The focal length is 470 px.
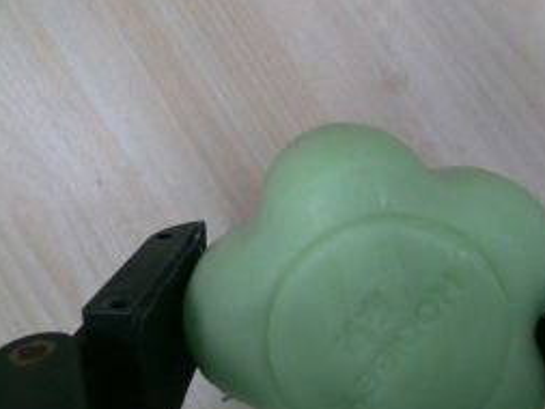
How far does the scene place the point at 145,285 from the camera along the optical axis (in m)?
0.074

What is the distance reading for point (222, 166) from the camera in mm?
146

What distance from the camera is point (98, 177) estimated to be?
0.148m

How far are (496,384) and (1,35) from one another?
16.4cm

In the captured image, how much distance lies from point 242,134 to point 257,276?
81 millimetres

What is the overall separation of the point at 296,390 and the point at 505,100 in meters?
0.114

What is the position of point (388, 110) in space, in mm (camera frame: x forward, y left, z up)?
(142, -36, 29)

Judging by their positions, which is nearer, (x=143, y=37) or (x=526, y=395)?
(x=526, y=395)

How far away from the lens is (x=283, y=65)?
0.475 feet

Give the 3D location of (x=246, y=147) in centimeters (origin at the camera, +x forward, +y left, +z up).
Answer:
(14.5, 0.8, 1.7)

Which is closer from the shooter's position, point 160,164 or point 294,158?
point 294,158

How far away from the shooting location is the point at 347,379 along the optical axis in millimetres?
69

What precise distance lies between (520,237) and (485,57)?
0.292ft

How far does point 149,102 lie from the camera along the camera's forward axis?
0.484 ft

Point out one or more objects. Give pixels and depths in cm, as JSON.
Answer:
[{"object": "pale green flower-shaped soap bar", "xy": [371, 308], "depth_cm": 6.7}]

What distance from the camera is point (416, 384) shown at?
68 millimetres

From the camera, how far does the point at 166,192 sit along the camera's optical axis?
0.481 feet
